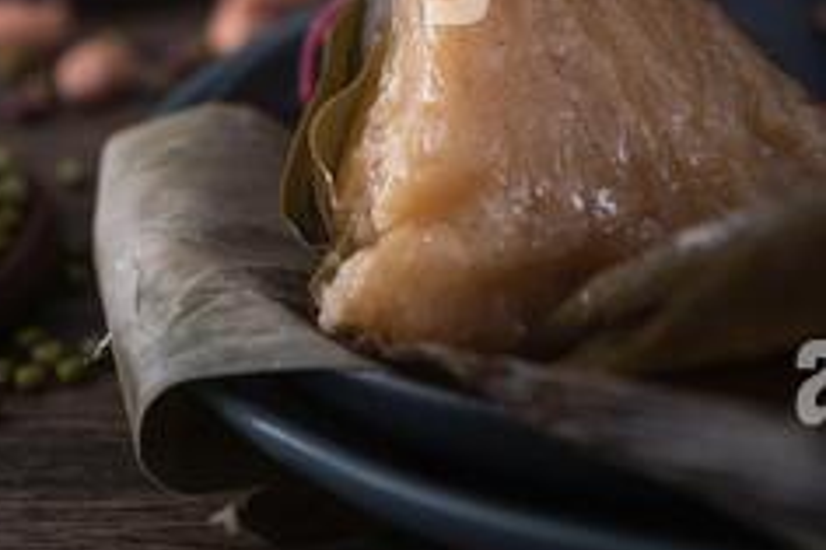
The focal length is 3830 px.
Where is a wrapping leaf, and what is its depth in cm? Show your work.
Pixel: (201, 282)
Edge pixels: (201, 110), (204, 488)
Size in the image = √((204 − 201)² + (488 − 110)²) = 378 px
True size ≈ 7.6 cm
Depth = focal length × true size ÷ size in the image = 3830 × 7.6 ÷ 378 = 77.0 cm
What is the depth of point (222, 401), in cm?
74.4
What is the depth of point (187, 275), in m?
0.77
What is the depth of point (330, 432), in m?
0.74
